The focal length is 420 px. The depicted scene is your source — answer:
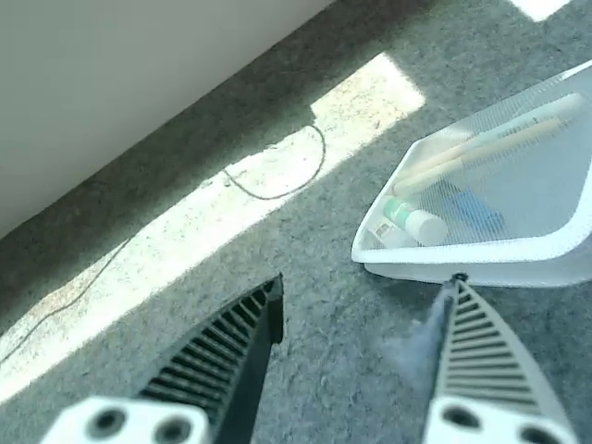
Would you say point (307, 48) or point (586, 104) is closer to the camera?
point (586, 104)

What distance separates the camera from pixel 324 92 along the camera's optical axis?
1.423 feet

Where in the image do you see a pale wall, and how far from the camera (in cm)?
(111, 92), 42.2 cm

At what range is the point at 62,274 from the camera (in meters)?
0.417

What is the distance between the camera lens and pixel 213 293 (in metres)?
0.362

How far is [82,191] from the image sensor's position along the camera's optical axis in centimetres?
46.5

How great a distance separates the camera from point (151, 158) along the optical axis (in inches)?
18.05

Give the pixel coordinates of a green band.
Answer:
(397,209)

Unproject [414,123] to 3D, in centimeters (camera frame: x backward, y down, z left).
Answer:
(-38.6, -9.2, -11.0)

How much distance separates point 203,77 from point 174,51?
45 mm

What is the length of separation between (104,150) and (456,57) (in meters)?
0.379

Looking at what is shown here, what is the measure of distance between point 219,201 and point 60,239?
180mm

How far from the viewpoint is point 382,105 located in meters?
0.405

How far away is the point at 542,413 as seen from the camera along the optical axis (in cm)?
7.3

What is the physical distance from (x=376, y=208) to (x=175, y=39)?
0.267 m

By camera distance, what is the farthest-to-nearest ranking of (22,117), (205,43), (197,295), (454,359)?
(205,43), (22,117), (197,295), (454,359)

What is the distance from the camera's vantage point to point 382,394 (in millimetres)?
290

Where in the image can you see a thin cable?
(271, 198)

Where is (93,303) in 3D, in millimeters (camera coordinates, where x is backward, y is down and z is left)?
(-390, 75, 187)

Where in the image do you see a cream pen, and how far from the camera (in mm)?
(490,143), 259 mm

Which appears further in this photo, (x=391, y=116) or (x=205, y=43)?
(x=205, y=43)
